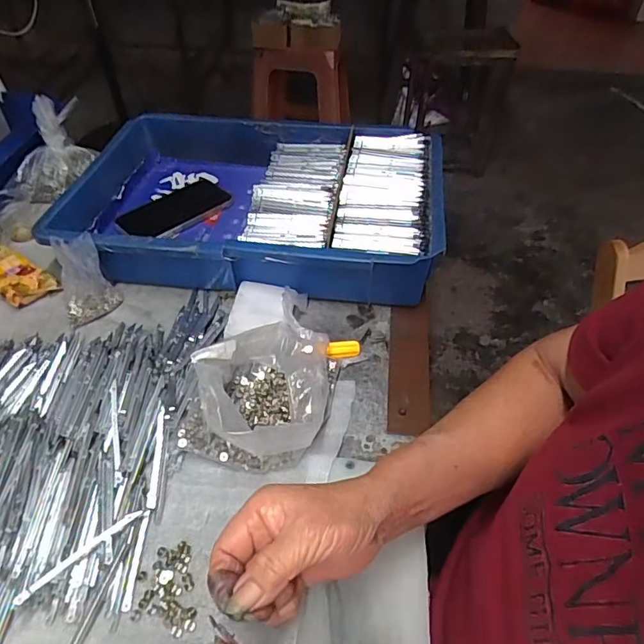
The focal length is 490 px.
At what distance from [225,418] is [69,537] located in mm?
135

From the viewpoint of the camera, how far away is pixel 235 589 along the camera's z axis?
264 millimetres

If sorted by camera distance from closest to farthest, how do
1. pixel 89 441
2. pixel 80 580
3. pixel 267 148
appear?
pixel 80 580 → pixel 89 441 → pixel 267 148

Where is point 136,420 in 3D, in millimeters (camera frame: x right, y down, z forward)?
(-158, 84, 416)

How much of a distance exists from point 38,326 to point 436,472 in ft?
1.44

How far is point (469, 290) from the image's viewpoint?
4.604 feet

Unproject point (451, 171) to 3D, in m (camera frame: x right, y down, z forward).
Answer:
(0.453, -0.527, 1.708)

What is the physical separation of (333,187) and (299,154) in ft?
0.30

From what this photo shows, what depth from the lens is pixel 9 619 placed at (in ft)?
1.07

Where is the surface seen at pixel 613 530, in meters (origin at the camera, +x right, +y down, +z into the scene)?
(0.132, 0.095, 0.222)

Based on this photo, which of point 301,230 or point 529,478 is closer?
point 529,478

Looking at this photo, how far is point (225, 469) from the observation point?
40.1 cm

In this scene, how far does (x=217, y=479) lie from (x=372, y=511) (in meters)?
0.16

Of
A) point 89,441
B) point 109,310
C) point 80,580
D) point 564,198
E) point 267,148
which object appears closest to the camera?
point 80,580

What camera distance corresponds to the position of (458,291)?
1402 mm

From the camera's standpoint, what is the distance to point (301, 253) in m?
0.48

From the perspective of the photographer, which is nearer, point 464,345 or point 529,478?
point 529,478

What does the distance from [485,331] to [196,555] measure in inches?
43.04

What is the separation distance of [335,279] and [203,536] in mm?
266

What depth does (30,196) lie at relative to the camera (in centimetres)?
65.0

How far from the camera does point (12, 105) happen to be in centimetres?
66.1

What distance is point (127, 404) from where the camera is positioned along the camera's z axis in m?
0.42

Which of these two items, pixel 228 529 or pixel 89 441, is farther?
pixel 89 441
